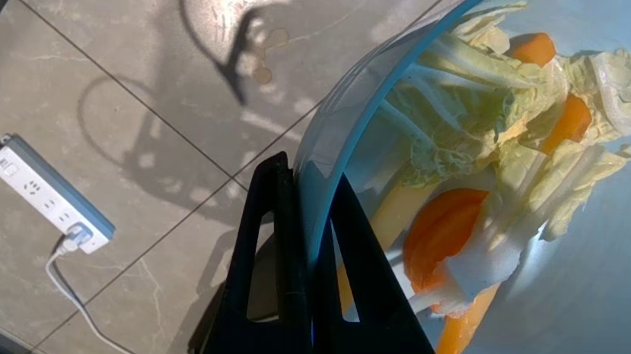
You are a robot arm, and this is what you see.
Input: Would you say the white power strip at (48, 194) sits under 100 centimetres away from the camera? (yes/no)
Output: Yes.
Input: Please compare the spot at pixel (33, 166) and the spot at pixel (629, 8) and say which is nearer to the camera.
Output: Looks like the spot at pixel (629, 8).
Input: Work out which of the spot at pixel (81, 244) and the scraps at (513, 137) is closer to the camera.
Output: The closer one is the scraps at (513, 137).
